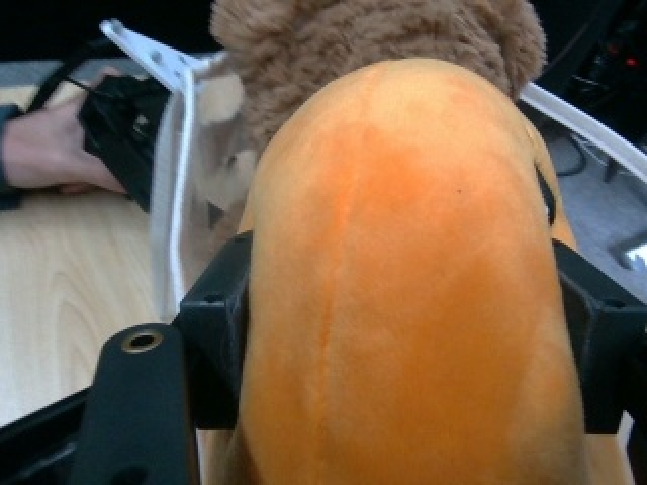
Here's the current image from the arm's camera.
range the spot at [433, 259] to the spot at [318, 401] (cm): 2.6
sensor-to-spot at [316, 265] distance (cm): 6.8
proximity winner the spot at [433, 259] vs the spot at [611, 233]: spot at [433, 259]
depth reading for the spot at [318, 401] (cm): 6.3
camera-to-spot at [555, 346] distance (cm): 6.5
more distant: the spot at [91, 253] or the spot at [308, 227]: spot at [91, 253]
